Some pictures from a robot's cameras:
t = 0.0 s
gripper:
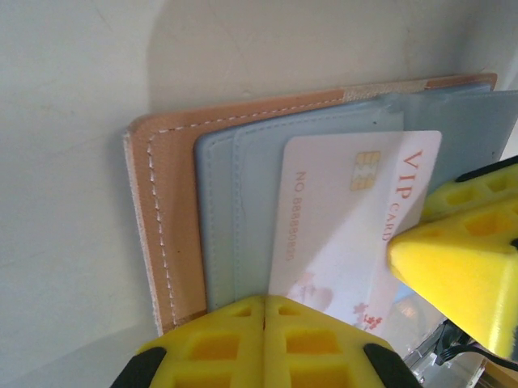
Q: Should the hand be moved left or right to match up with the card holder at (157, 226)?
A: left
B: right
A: A
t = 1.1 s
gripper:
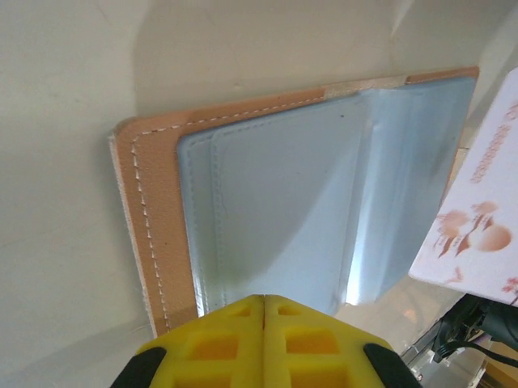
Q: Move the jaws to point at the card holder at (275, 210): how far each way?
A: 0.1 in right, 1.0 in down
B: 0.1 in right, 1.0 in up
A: B
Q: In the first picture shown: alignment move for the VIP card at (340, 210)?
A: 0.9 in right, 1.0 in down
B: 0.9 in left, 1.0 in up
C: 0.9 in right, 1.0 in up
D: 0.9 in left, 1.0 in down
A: C
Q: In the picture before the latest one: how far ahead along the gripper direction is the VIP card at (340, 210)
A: 0.5 in.
